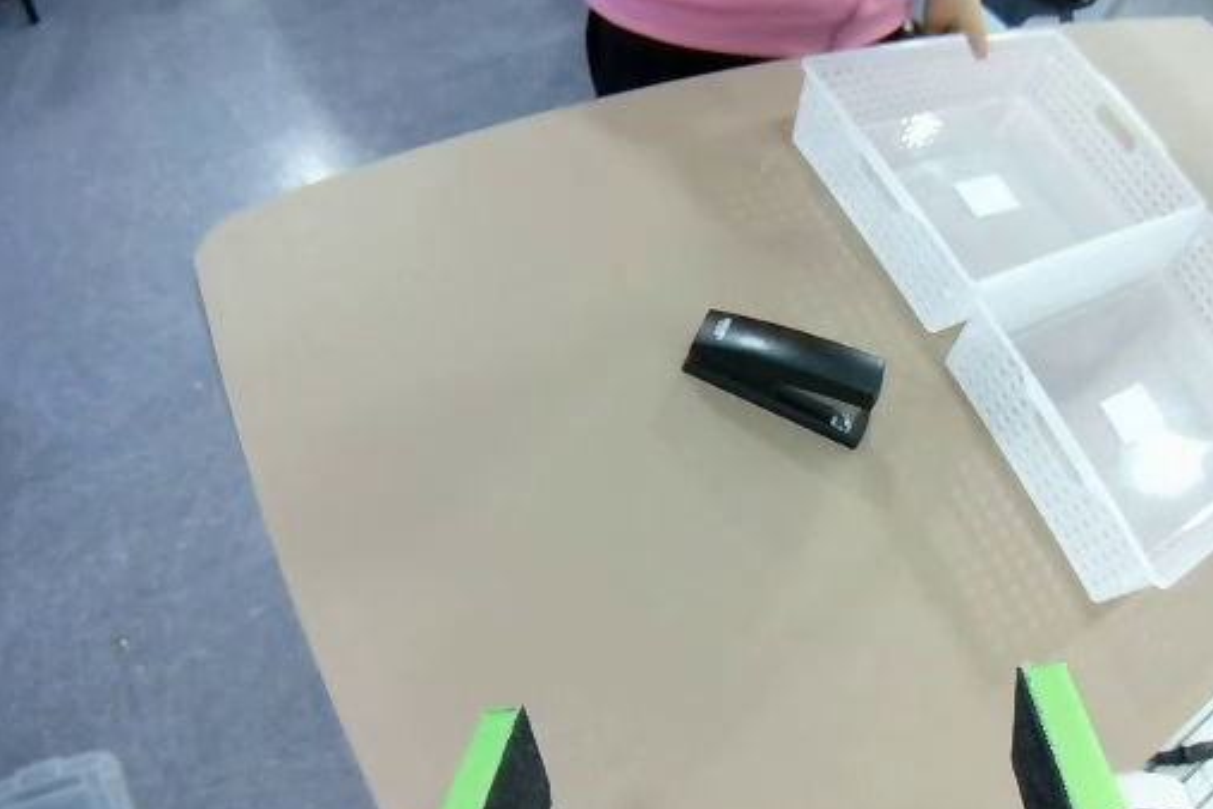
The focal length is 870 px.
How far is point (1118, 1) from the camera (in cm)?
122.5
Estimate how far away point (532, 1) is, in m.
1.97
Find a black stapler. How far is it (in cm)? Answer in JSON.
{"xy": [819, 384], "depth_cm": 49.4}
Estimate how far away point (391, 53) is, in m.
1.84
